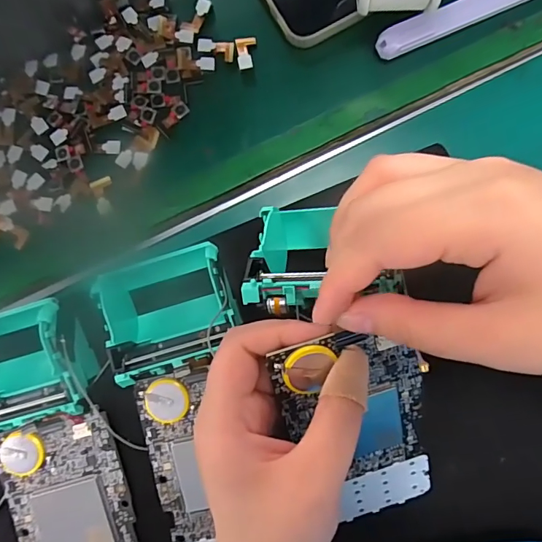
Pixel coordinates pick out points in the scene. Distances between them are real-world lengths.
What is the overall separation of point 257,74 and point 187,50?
4.4 centimetres

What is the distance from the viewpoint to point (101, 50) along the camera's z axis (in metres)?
0.269

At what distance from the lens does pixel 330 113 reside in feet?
0.868

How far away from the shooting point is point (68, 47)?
269 mm

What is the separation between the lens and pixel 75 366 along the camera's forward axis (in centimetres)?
23.4

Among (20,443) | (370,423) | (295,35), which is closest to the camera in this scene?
(370,423)

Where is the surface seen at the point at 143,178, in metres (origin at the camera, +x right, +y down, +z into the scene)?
(-0.076, -0.055, 0.259)

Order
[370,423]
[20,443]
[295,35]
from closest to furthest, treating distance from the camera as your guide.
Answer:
[370,423], [20,443], [295,35]

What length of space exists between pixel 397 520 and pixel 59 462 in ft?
0.626

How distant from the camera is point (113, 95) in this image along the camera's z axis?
0.870 ft

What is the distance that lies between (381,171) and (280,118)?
0.120 m

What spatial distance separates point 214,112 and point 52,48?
0.356 feet

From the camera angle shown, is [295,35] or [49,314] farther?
[295,35]

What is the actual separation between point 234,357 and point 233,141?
14.5 centimetres

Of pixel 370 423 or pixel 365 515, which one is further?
pixel 365 515

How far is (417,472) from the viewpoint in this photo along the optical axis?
9.12 inches

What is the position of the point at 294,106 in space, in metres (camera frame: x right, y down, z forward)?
(0.014, -0.102, 0.267)

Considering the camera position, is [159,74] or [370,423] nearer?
[370,423]

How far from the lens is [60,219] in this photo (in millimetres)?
258

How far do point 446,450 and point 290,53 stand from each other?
257mm

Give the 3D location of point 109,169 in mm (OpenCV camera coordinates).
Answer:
(-97, -61, 259)

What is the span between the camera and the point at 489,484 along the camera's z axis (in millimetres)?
243

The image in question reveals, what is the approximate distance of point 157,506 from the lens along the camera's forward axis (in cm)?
24.0
